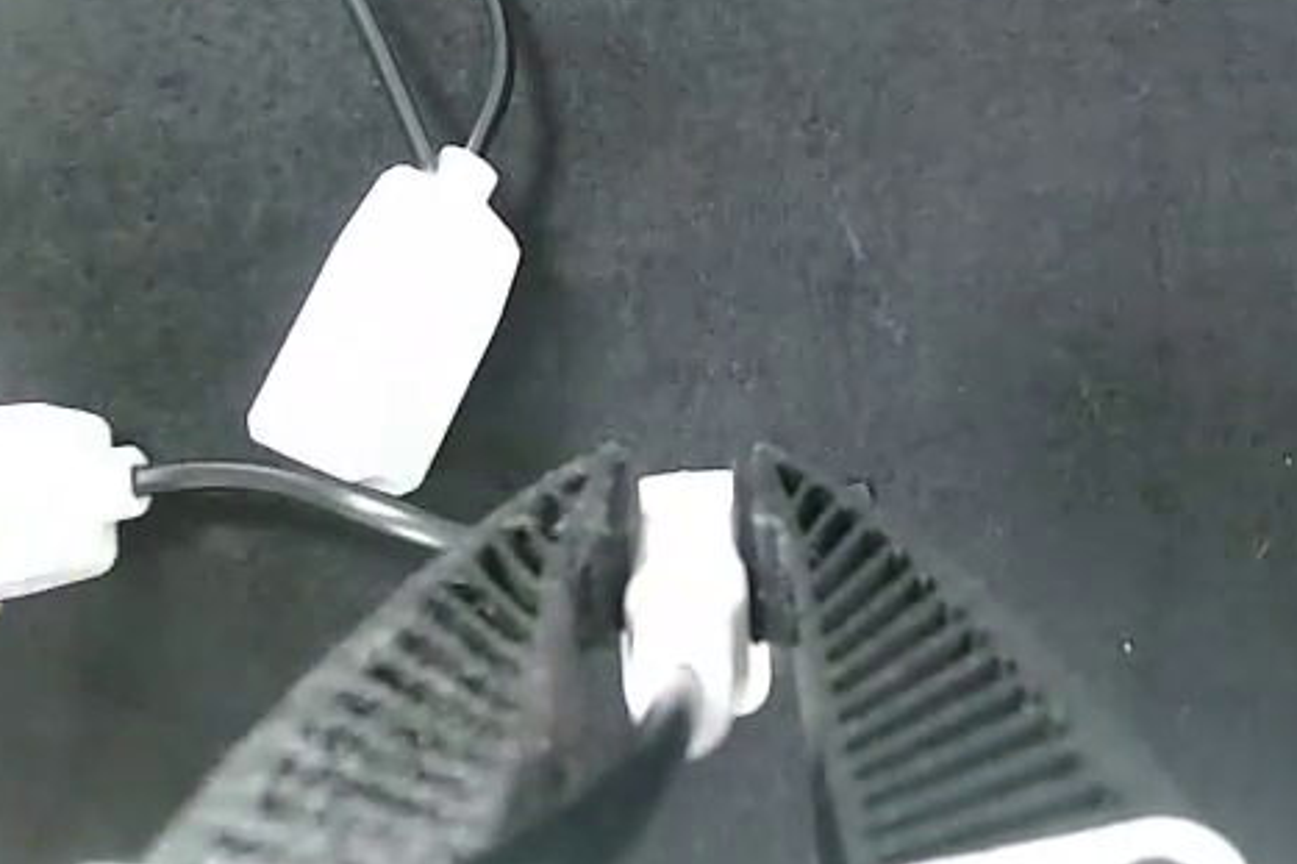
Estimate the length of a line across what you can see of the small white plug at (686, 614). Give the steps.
Real size ~ 1.2 cm
Opposite edges: (623, 620), (747, 610)
Size in the image = sqrt((747 - 623)**2 + (620 - 610)**2) = 124 px
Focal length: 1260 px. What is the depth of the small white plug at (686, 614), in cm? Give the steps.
Distance = focal length * real size / size in the image = 1260 * 1.2 / 124 = 12.2 cm
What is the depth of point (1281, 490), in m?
0.211
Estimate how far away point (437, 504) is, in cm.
21.6
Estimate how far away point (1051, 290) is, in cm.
21.9
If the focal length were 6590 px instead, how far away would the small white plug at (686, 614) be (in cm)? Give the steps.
Distance = focal length * real size / size in the image = 6590 * 1.2 / 124 = 63.8 cm
